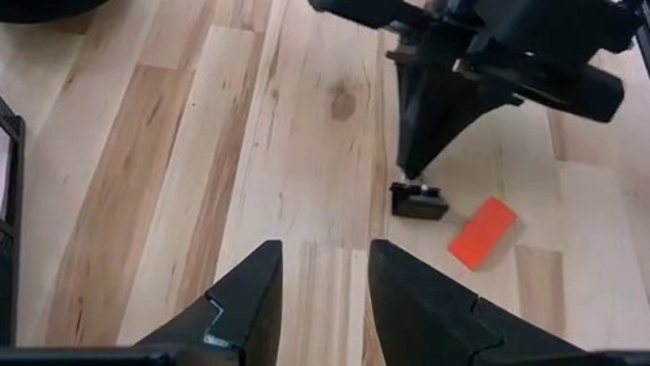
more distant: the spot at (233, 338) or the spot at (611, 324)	the spot at (611, 324)
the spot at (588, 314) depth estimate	27.8 cm
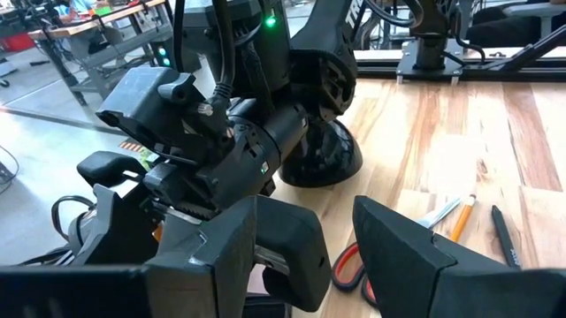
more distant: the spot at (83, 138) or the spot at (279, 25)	the spot at (83, 138)
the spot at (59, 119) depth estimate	304.6 cm
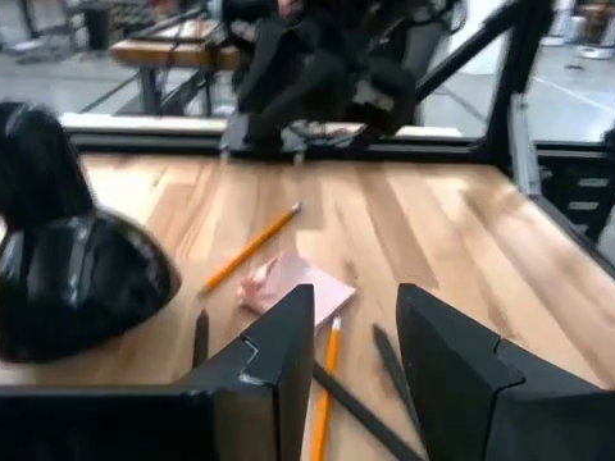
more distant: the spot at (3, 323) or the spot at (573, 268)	the spot at (573, 268)
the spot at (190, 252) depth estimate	42.2 cm
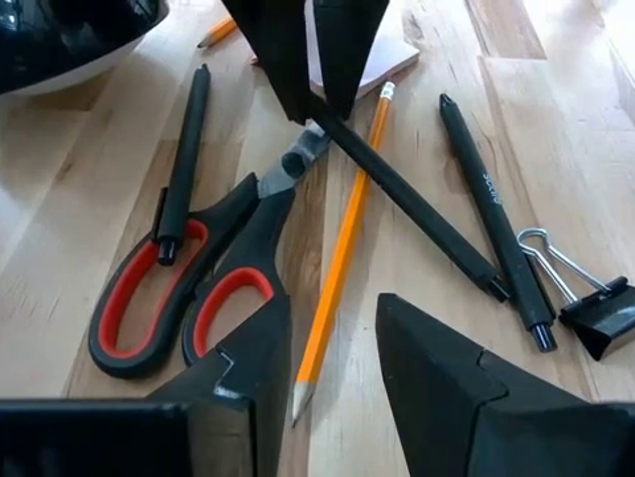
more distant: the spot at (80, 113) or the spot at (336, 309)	the spot at (80, 113)
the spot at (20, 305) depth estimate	16.6 cm
